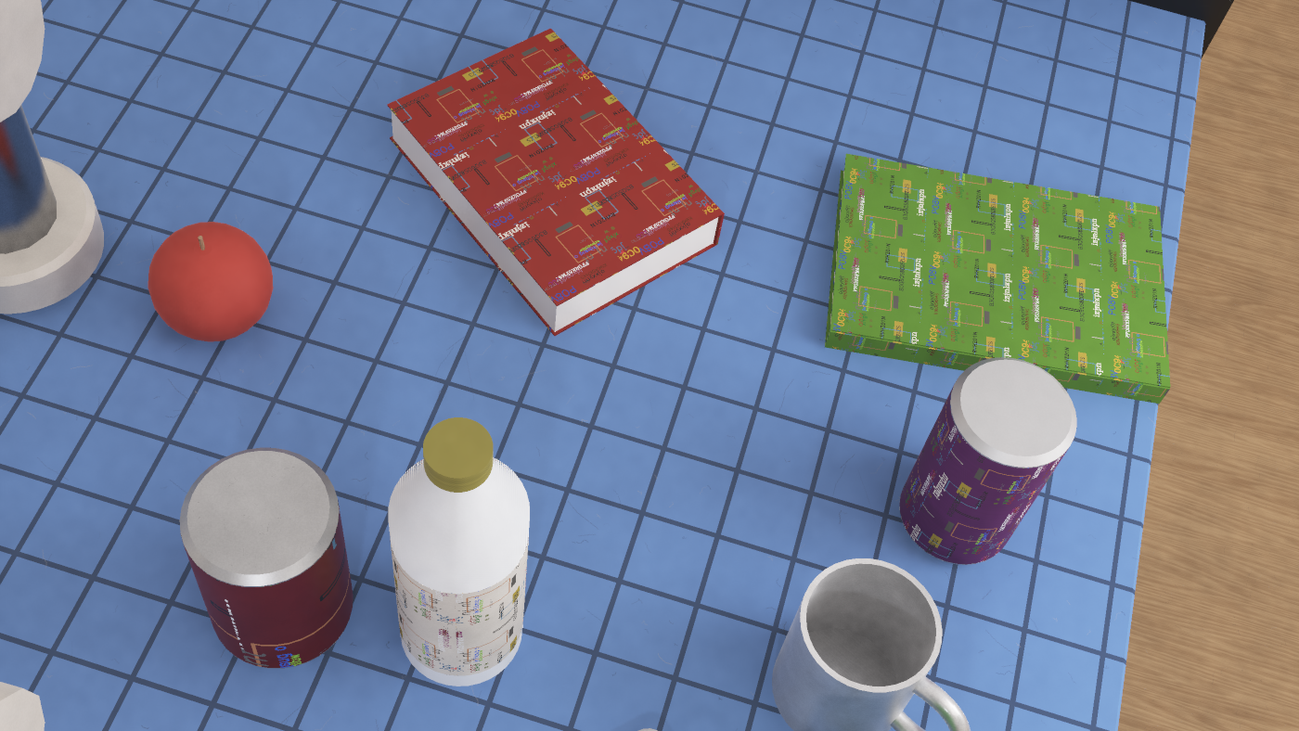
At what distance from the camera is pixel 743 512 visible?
34.53 inches

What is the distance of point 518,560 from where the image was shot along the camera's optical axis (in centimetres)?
71.5

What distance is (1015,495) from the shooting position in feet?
2.622

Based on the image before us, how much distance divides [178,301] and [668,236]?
0.289m

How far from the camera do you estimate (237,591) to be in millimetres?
717

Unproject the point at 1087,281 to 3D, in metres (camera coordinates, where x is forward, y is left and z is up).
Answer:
(0.969, -0.277, 0.053)

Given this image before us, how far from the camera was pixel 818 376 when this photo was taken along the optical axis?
93.3 cm

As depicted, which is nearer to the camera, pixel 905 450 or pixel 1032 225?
pixel 905 450

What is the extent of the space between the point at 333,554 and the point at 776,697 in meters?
0.247

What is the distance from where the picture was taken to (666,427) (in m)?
0.903

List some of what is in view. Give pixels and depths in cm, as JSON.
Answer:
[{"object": "bottle", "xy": [459, 556], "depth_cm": 68.5}]

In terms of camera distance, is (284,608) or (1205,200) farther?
(1205,200)

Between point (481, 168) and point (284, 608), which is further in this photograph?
point (481, 168)

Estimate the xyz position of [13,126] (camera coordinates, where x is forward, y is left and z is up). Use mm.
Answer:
(822, 340, 128)

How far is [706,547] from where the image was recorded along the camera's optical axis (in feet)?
2.831

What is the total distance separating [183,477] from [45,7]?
0.381 meters

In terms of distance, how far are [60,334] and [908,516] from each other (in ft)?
1.648

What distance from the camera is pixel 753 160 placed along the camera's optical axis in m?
1.020
